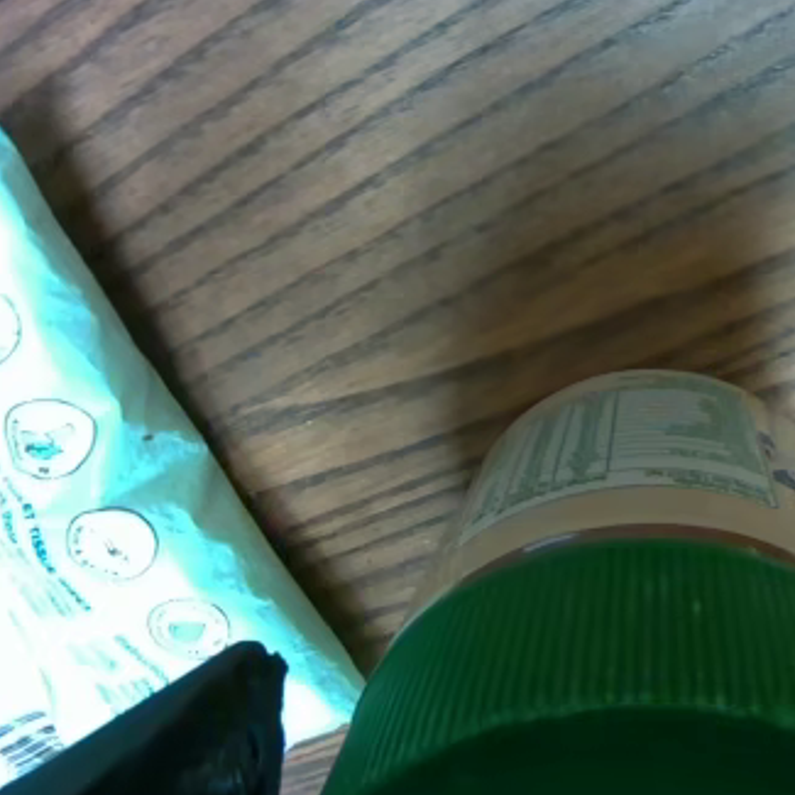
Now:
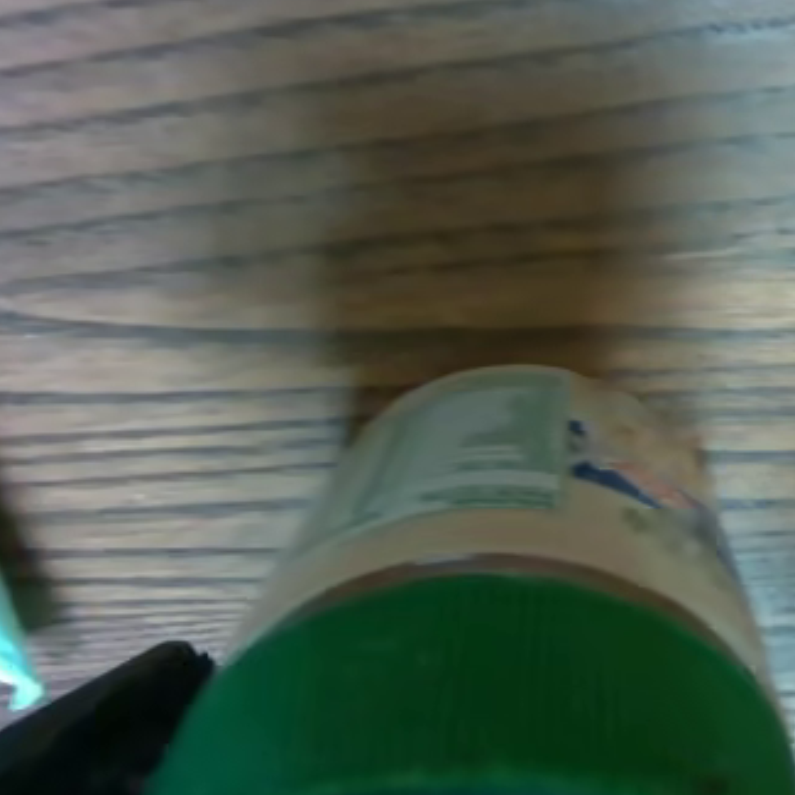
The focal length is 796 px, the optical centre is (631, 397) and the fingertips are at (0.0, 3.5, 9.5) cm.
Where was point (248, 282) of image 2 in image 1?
[466, 317]
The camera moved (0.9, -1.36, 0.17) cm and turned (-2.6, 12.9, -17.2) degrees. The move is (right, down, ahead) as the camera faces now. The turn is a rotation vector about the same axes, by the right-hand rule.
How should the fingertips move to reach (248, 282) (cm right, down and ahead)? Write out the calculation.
Match in image 1: (466, 317)
Lens distortion: small
Without the rotation = (466, 317) rotated by (2.6, -12.9, 17.2) degrees = (308, 196)
Shift in y = 196 - 282 = -86 px
Pixels from centre = 196 - 397 = -201 px
Depth = (focal length · move down - pixels from centre · move ahead) / shift = (796 · (-1.36) - (-201) · 0.17) / (-86) = (-1082.56 - (-34.17)) / (-86) = -1048.39 / (-86) = 12.2 cm
Right of the camera = (x - centre x) · depth / focal length = (248 - 631) · 12.2 / 796 = -5.9 cm
Down from the camera = (y - centre y) · depth / focal length = (282 - 397) · 12.2 / 796 = -1.8 cm
Offset = (right, down, depth) - fingertips = (-5.9, -1.8, 12.2) - (0.0, 3.5, 9.5) = (-5.9, -5.3, 2.7) cm
Between the fingers? no
